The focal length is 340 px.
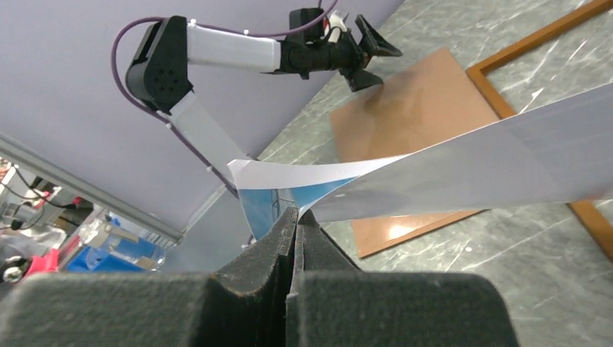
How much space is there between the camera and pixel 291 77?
3.019 feet

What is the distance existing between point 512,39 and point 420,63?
18.3 cm

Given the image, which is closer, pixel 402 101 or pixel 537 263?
pixel 537 263

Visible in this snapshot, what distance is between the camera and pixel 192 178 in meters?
0.916

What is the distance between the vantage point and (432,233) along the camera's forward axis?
21.19 inches

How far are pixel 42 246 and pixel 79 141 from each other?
82.0cm

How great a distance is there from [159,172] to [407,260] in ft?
2.093

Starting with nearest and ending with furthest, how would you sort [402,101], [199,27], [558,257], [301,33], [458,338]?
[458,338], [558,257], [199,27], [301,33], [402,101]

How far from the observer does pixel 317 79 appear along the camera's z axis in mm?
954

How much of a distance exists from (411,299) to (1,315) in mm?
39

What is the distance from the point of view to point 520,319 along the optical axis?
16.32 inches

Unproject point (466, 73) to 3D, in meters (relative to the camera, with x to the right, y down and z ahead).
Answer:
(0.313, -0.195, 0.660)

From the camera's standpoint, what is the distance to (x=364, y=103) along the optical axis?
31.61 inches

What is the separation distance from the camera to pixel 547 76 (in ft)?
1.869

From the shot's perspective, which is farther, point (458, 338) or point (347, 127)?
point (347, 127)

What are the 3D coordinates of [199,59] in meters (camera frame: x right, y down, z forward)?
(-0.165, -0.177, 0.529)

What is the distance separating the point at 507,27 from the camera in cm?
68.0

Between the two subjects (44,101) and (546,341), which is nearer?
(546,341)

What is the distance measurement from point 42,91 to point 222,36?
16.66 inches

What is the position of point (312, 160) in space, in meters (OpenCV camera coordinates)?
(0.013, -0.031, 0.804)

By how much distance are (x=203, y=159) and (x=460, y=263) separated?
0.432 m

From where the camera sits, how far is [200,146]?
557 mm

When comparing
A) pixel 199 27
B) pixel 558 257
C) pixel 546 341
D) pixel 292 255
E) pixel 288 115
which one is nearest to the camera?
pixel 292 255
